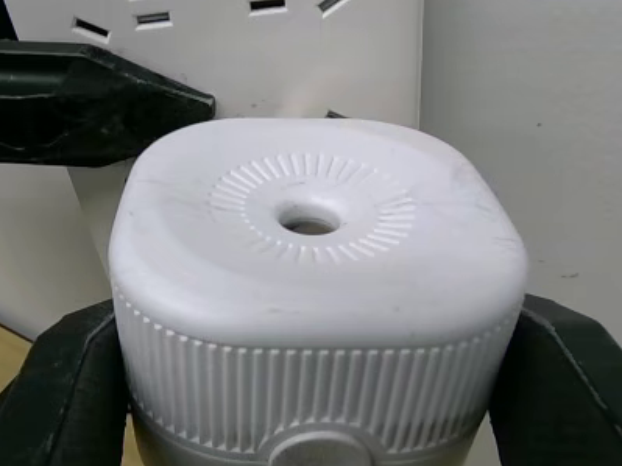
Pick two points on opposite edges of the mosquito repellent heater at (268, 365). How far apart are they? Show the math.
Physical span: about 4.9 cm
Edges: (125, 365), (499, 365)
Apparent span = 499 - 125 = 374 px
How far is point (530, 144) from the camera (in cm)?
16.6
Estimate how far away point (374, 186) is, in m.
0.094
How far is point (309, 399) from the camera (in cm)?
7.2
